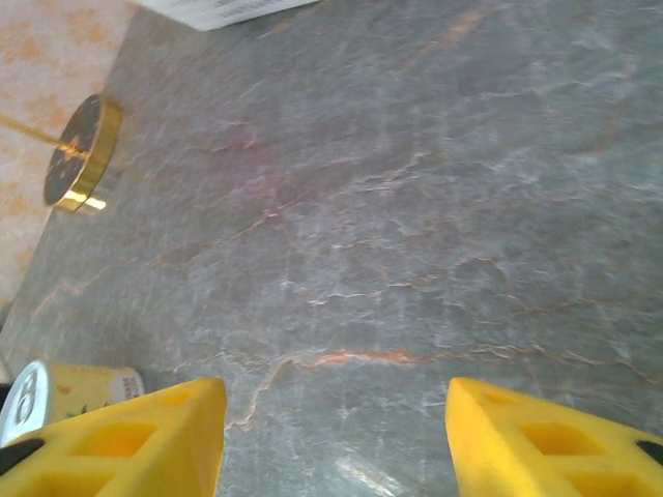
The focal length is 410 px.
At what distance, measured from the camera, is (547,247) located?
5.93 inches

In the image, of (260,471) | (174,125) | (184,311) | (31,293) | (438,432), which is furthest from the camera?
(31,293)

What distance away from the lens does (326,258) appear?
0.710ft

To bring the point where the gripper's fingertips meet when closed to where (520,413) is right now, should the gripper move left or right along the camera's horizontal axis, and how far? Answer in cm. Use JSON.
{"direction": "right", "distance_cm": 3.3}

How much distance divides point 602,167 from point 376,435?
0.451 feet

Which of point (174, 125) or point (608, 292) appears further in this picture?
point (174, 125)

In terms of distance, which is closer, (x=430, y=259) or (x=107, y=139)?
(x=430, y=259)

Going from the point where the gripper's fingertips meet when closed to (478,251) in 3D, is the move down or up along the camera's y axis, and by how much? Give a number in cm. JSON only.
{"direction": "up", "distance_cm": 3.3}

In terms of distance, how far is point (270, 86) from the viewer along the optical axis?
0.298m

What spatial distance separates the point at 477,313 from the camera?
16.0cm

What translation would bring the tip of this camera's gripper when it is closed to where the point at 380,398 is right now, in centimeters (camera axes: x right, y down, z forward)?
(1.9, 3.1, 8.1)

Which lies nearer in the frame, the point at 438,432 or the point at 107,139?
the point at 438,432

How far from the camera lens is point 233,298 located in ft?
0.833

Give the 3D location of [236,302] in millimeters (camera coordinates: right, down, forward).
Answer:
(-61, 36, 251)

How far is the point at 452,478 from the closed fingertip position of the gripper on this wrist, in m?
0.085

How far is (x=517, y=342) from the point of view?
0.148 metres

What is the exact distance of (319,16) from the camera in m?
0.286

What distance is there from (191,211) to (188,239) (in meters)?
0.024

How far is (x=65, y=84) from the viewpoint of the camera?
598 mm

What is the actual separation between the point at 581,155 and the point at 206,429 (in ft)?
0.513

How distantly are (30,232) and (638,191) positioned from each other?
2.397 feet

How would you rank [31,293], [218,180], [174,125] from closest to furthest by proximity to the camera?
[218,180]
[174,125]
[31,293]

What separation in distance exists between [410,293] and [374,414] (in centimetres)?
5.4

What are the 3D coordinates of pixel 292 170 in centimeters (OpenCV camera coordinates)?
(-2.7, -4.7, 25.5)

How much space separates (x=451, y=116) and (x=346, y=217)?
0.072 metres

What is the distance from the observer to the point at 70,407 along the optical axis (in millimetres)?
243

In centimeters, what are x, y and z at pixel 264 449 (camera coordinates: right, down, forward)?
(-3.6, 10.4, 20.4)
